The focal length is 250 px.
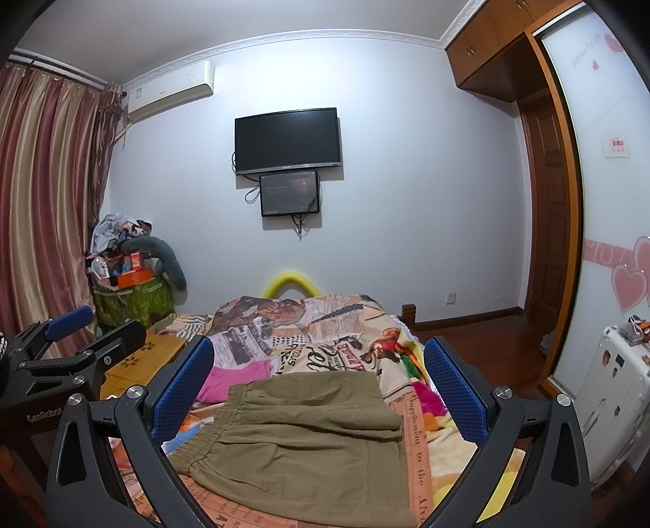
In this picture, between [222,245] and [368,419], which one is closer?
[368,419]

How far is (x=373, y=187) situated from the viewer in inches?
66.32

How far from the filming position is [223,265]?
5.950 feet

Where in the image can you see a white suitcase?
(609, 402)

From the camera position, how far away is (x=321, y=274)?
1822 mm

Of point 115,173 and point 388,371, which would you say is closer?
point 388,371

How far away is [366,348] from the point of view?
745 mm

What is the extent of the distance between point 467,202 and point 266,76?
1.88 meters

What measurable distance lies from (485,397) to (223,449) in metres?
0.41

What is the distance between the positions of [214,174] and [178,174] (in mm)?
327

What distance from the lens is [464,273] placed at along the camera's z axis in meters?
1.82

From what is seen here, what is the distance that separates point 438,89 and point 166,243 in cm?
251.6

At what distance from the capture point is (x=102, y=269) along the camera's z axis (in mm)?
1453

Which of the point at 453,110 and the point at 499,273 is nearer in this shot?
the point at 453,110

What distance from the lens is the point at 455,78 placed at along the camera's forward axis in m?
1.44

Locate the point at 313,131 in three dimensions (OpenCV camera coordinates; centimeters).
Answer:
(-2.7, -95.4, 153.8)

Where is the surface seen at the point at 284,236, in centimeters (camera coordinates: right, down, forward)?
(-23.6, -24.3, 176.6)

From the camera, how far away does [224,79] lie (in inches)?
58.75
